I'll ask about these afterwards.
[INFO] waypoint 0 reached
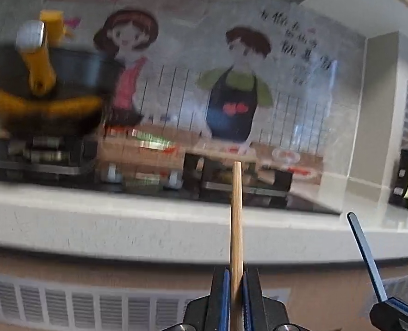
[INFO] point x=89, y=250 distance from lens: 11.1 in
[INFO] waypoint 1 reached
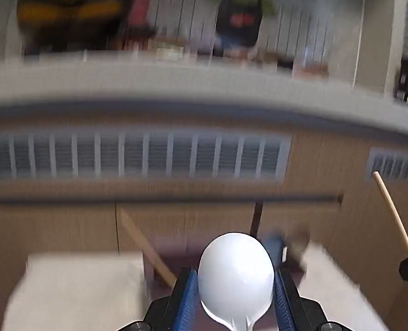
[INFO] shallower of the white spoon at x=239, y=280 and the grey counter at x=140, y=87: The white spoon
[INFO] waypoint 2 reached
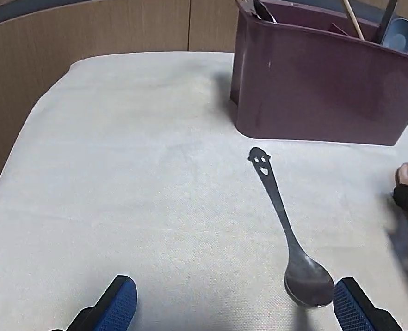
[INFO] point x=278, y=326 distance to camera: 5.0 in
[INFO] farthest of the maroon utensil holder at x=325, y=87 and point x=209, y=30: Point x=209, y=30
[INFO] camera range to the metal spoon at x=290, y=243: 6.5 in
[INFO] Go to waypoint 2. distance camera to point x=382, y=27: 8.9 in
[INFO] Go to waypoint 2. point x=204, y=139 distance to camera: 9.3 in
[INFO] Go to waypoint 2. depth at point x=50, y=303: 5.2 in
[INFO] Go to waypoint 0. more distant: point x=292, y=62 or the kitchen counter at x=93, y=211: Point x=292, y=62
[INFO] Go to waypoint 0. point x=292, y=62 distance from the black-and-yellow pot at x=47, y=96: 32.0 in
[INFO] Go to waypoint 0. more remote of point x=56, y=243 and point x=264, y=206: Point x=264, y=206
